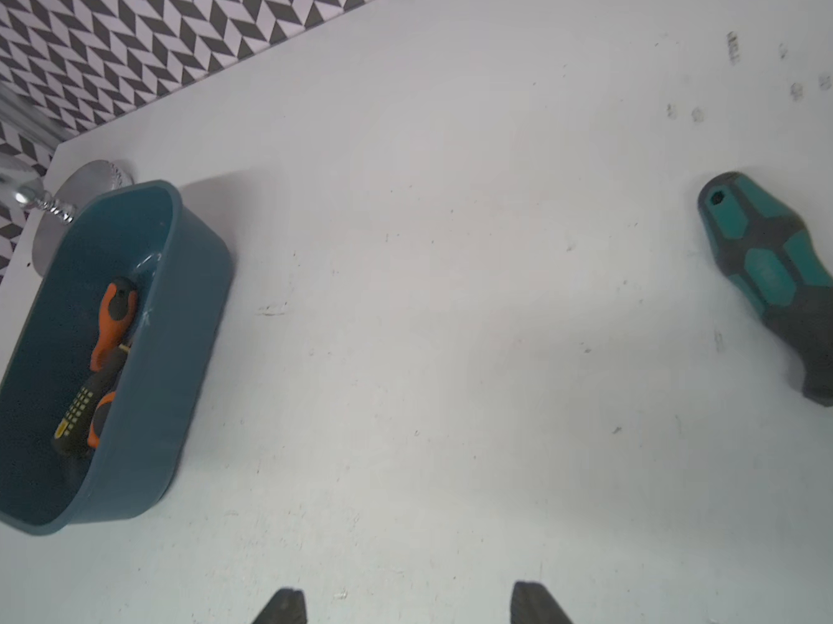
In the photo, does the teal storage box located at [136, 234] appear to the left of the hand? Answer yes or no. -> yes
Tell me how much farther the gripper must advance to line up with the screwdriver located at [758, 234]. -> approx. 11 cm
if the hand moves 60 cm straight ahead, does it still fall short of the teal storage box
Answer yes or no. -> no
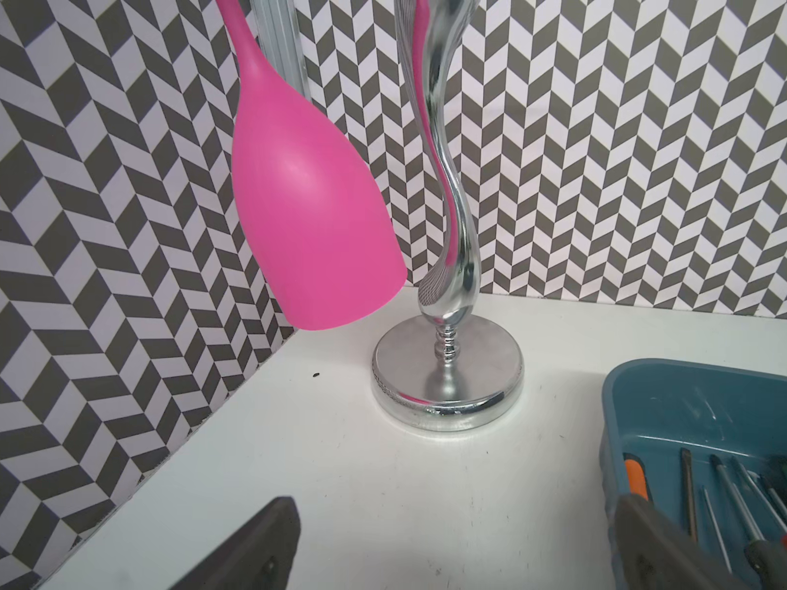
In the photo, does the screwdriver located at [768, 558] appear to the left of the hand? Answer yes or no. -> no
Tell me how much farther the gripper must advance to line up with the screwdriver located at [768, 558]. -> approx. 4 cm
